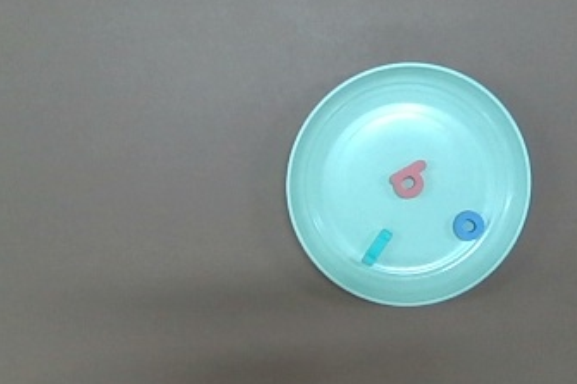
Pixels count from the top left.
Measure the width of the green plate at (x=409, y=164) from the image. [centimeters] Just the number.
19.7
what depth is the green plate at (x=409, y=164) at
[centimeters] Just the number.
55.6
